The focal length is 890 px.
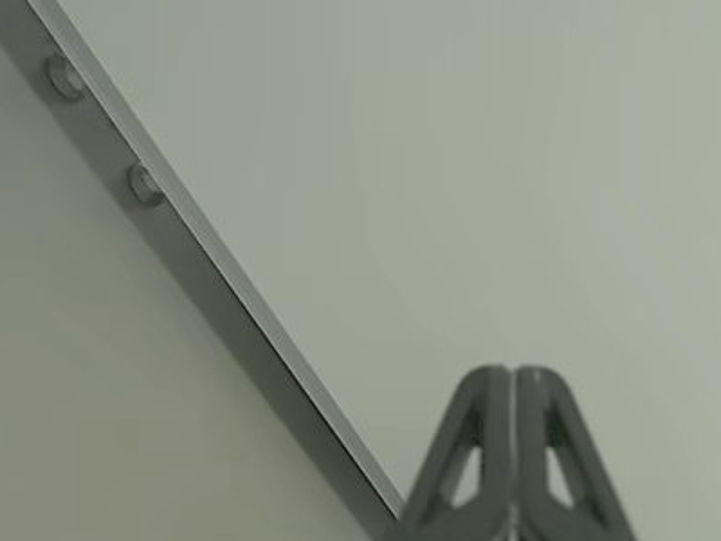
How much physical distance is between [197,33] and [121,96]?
0.282ft

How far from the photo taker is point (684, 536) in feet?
2.631

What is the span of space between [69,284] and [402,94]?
29.3cm

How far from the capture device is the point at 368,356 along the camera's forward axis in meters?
0.771

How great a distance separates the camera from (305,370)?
80.0 cm

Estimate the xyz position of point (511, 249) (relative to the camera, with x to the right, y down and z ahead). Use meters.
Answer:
(0.117, -0.016, 0.671)

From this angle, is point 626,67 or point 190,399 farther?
point 190,399

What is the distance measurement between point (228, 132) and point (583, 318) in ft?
1.012

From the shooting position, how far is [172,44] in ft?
2.136

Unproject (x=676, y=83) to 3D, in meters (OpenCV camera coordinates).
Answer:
(0.209, -0.124, 0.567)

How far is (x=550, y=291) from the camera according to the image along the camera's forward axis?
0.685 metres

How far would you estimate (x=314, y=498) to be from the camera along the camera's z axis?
34.73 inches

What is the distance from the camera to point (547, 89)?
0.593 meters

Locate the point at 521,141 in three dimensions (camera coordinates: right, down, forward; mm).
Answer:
(115, -91, 619)

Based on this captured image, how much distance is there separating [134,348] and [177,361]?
0.049 metres

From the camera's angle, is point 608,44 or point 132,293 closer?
point 608,44

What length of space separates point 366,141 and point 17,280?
26.9 cm

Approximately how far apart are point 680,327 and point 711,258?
0.222 feet

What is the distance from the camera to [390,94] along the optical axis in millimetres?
627

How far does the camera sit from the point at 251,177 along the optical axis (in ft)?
2.286
